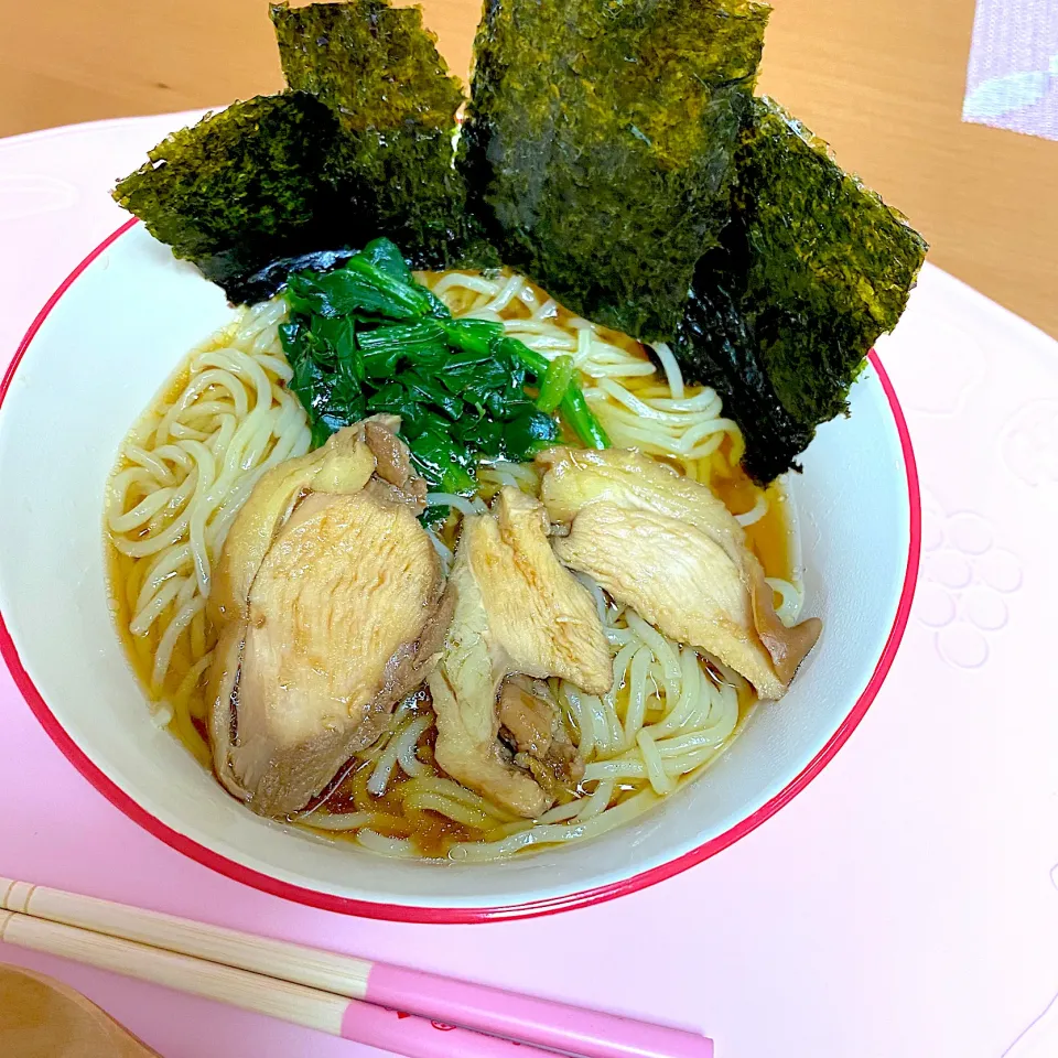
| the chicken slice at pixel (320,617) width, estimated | 1.9 inches. |
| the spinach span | 3.2 inches. |
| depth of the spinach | 9.6 inches. |
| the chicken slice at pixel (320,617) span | 3.3 inches. |
